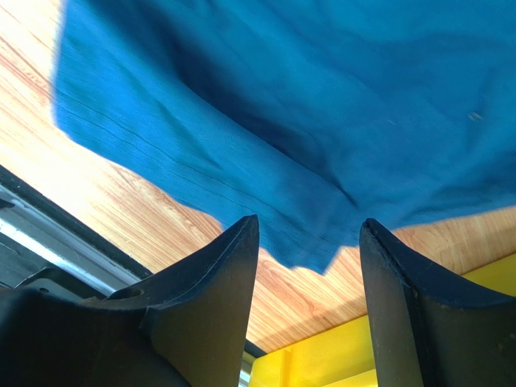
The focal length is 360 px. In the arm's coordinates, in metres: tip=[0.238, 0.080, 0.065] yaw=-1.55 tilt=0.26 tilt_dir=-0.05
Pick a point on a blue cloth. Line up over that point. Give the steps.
Blue cloth: at (317, 104)
Spot straight below the gripper: (306, 157)
Gap right in the image ≈ 0.006 m
Gap up in the image ≈ 0.030 m
Image right, in the arm's axes = (cos(yaw), sin(yaw)) = (cos(-1.55), sin(-1.55)) = (0.021, -1.000)
Image up, in the arm's axes = (-sin(yaw), cos(yaw)) = (1.000, 0.021)
Move = gap right × image right + gap up × image up = 0.006 × (0.021, -1.000) + 0.030 × (1.000, 0.021) = (0.030, -0.005) m
Goal = tip + move = (0.238, 0.080) + (0.030, -0.005) = (0.268, 0.075) m
Length of the move = √(0.030² + (-0.005)²) = 0.030 m
Already lined up (within 0.02 m)? 0.030 ≥ 0.02, so no
